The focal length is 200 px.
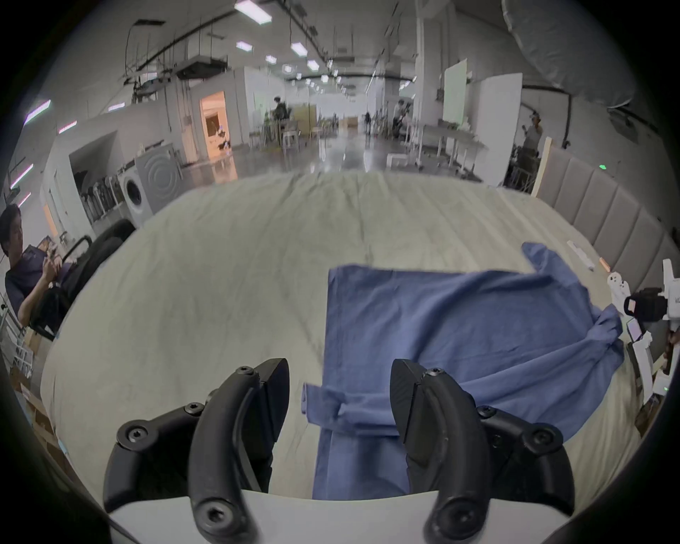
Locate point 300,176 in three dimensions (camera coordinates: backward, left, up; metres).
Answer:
(-0.708, 0.151, 0.368)

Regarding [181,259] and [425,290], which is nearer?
[425,290]

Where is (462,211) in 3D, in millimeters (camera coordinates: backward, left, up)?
(-482, -341, 171)

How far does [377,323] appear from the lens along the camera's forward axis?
23.6 cm

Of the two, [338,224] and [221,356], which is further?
[338,224]

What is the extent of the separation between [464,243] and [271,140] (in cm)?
645.9

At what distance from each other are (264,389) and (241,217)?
19.00 inches

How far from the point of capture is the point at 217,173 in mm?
3427

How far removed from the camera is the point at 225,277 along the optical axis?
11.86 inches

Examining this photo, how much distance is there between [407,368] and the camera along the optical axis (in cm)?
9.3

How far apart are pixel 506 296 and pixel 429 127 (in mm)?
3232

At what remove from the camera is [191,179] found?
3.512 m

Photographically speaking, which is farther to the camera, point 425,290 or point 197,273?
point 197,273

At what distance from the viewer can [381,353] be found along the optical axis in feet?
0.684

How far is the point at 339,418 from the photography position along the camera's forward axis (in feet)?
0.503

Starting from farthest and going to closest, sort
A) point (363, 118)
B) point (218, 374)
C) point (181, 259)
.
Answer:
point (363, 118)
point (181, 259)
point (218, 374)

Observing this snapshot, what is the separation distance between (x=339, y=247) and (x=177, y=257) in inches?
14.04

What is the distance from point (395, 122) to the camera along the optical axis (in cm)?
519.4

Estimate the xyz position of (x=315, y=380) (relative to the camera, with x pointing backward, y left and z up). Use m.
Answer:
(-0.187, 0.026, -0.110)

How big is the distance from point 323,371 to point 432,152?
5243mm

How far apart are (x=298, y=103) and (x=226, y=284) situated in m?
7.162

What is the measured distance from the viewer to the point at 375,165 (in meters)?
2.879

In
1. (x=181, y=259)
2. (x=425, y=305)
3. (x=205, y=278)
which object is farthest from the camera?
(x=181, y=259)
